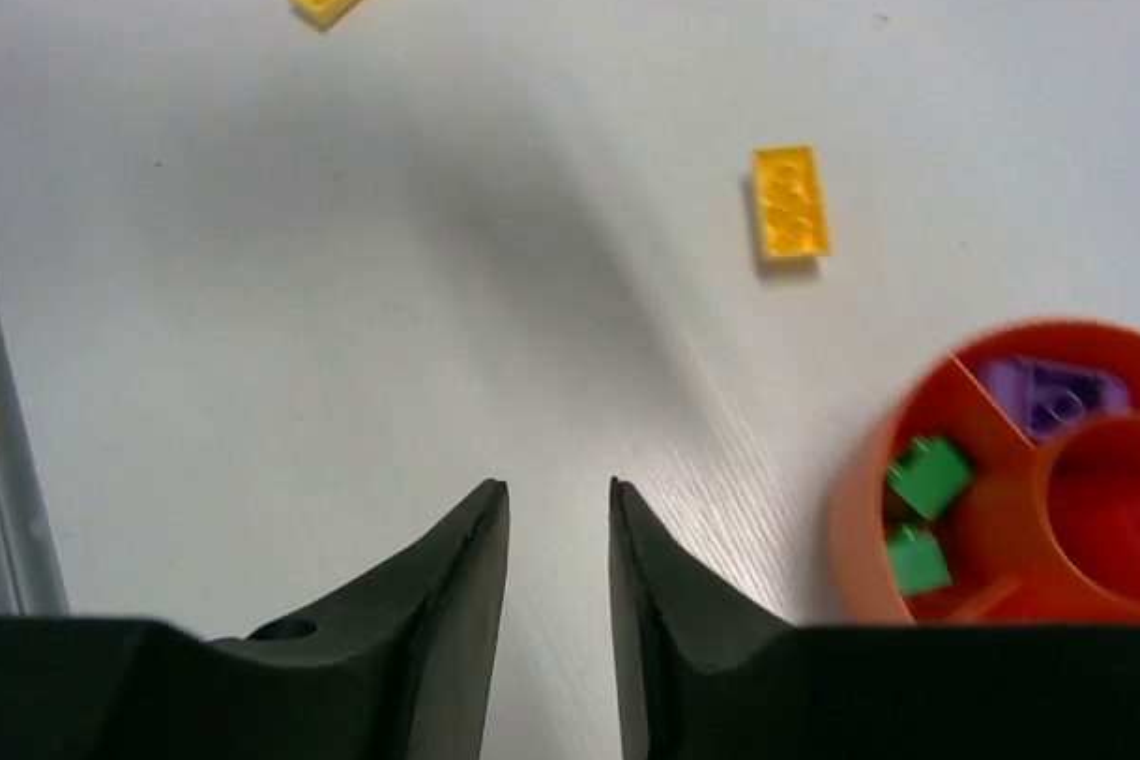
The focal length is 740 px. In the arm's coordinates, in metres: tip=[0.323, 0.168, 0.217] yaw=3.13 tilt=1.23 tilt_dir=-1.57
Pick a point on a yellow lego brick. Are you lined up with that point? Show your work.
Yellow lego brick: pixel (794, 227)
Where the gripper would land if lowered straight down: (591, 601)
Gap right in the image ~ 0.102 m
Gap up in the image ~ 0.181 m
Image right, in the arm's axes = (cos(yaw), sin(yaw)) = (cos(3.13), sin(3.13)) = (-1.000, 0.012)
Image up, in the arm's axes = (-sin(yaw), cos(yaw)) = (-0.012, -1.000)
Move = gap right * image right + gap up * image up = 0.102 * (-1.000, 0.012) + 0.181 * (-0.012, -1.000) = (-0.104, -0.180) m
Target = tip + move = (0.323, 0.168) + (-0.104, -0.180) = (0.219, -0.012) m
Distance to move = sqrt((-0.104)**2 + (-0.180)**2) = 0.208 m
Lined up (within 0.02 m)? 0.208 >= 0.02, so no
